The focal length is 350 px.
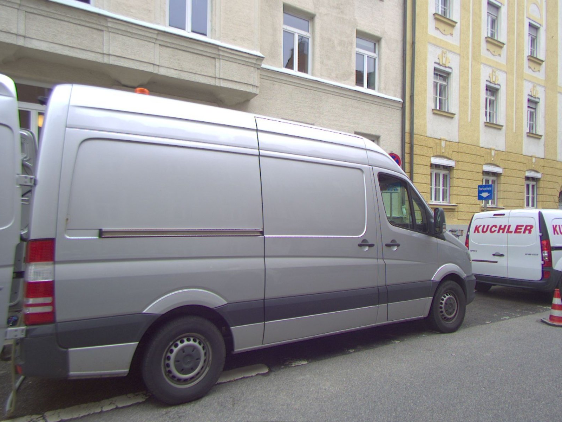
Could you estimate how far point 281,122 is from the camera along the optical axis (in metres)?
3.71

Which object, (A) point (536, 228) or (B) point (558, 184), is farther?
(B) point (558, 184)

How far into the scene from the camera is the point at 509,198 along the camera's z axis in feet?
57.0

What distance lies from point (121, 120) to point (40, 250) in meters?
1.13

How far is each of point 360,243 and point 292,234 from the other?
0.91m

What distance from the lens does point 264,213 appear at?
3382 mm

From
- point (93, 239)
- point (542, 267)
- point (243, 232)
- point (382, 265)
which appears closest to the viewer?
point (93, 239)

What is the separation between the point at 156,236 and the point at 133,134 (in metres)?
0.82

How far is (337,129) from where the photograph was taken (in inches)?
162

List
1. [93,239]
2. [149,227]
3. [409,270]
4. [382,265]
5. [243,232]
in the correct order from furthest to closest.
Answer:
[409,270], [382,265], [243,232], [149,227], [93,239]

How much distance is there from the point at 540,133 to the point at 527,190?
3.01m

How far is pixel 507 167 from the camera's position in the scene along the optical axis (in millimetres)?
17293

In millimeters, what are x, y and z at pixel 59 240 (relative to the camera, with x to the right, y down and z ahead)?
(-1603, 204, 2482)

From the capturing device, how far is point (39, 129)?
2531 mm

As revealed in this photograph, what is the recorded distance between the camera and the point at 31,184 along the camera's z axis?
8.01 feet

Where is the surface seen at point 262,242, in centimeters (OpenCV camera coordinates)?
(-18, 29, 329)

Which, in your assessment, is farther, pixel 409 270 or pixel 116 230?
pixel 409 270

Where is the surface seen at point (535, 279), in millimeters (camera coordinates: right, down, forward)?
(4681, 1218, 6433)

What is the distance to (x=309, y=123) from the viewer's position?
3881 mm

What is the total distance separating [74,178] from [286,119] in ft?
6.89

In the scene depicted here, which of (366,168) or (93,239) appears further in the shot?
(366,168)

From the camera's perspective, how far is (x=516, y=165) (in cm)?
1772

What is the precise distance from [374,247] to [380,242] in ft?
0.62
